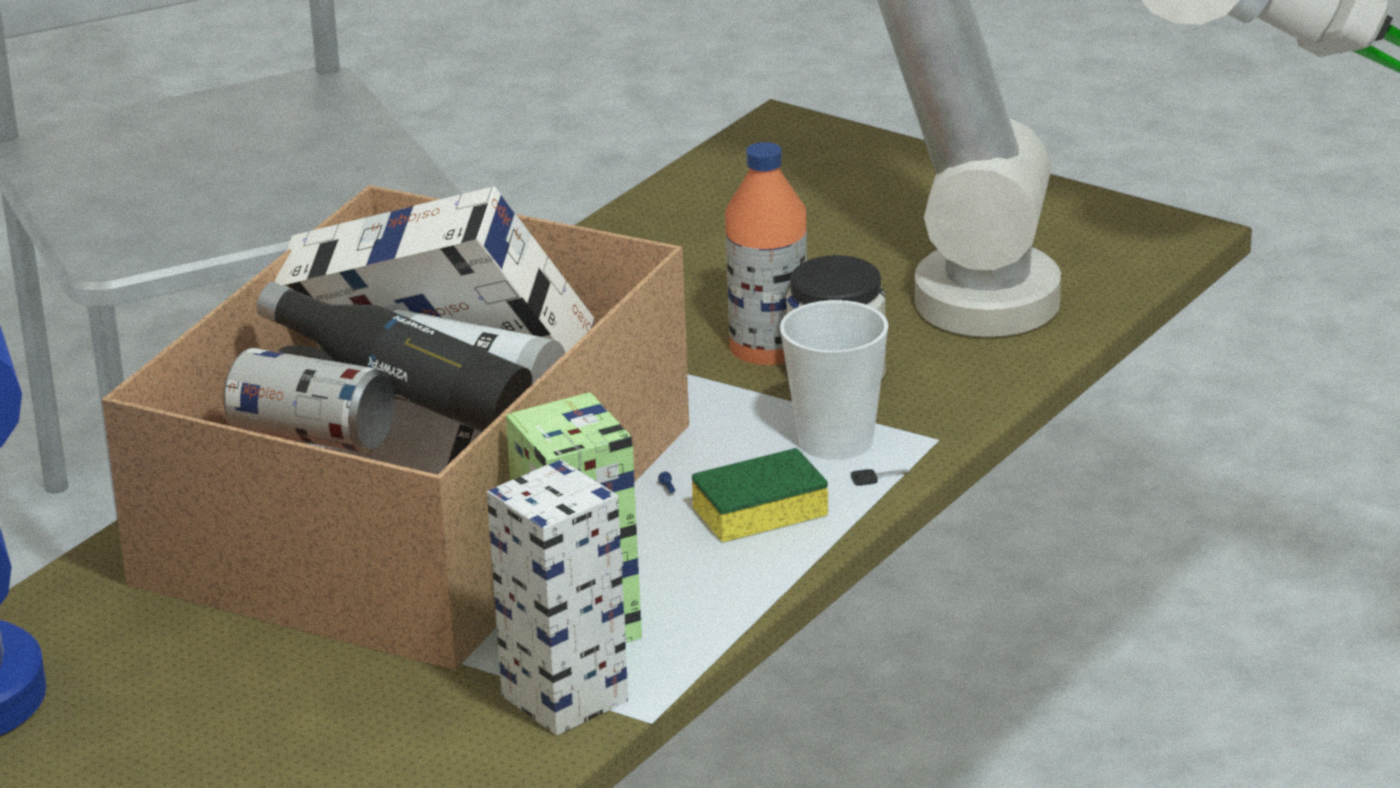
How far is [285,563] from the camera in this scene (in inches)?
106.93

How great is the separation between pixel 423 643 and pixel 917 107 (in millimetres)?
695

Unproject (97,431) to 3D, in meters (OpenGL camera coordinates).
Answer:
(-0.733, -0.046, -4.305)

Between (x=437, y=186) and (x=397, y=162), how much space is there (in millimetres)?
78

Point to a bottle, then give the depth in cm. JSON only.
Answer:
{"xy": [762, 255], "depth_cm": 303.0}

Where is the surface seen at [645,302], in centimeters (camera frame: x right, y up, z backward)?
(-4.4, 7.4, -286.8)

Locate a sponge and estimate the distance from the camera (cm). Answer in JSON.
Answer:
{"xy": [760, 494], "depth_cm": 283.2}

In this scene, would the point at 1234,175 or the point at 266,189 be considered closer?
the point at 266,189

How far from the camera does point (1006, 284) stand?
10.217 ft

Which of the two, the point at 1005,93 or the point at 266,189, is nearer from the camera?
the point at 266,189

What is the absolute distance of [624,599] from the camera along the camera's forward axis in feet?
8.831

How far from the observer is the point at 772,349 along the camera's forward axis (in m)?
3.076

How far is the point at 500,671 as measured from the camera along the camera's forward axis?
264.3 centimetres

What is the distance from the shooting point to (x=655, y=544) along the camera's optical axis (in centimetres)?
283.4

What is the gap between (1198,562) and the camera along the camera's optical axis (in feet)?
13.018

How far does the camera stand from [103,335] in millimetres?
3679

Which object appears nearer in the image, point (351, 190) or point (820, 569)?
point (820, 569)

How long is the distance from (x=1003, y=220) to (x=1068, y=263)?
0.187 meters

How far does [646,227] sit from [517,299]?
482 millimetres
